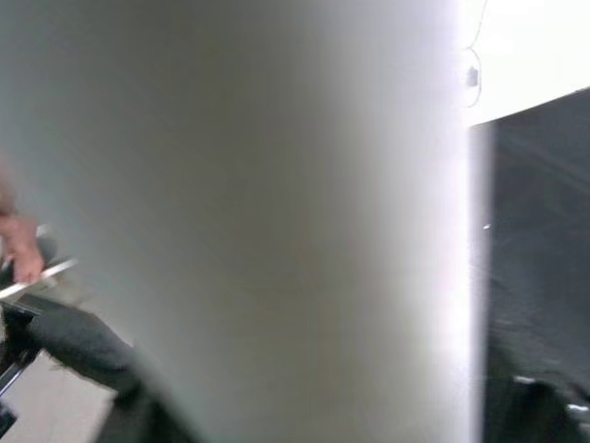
(1) 3 inches — is pixel 46,96 closer than that to the camera?
[A] Yes [B] No
Solution: [A] Yes
(2) ok so pixel 423,14 and pixel 295,220, which one is further away from the camera in this shot
[A] pixel 295,220 [B] pixel 423,14
Solution: [B] pixel 423,14
(3) what depth is pixel 113,272 at
[A] 4 inches [B] 2 inches [C] 17 inches [D] 8 inches
Solution: [B] 2 inches
(4) If I'm looking through this camera, how far away is pixel 177,289? Round it.
Solution: 2 inches
(5) is pixel 187,205 further away than 1.2 inches from cam
[A] Yes [B] No
Solution: [A] Yes
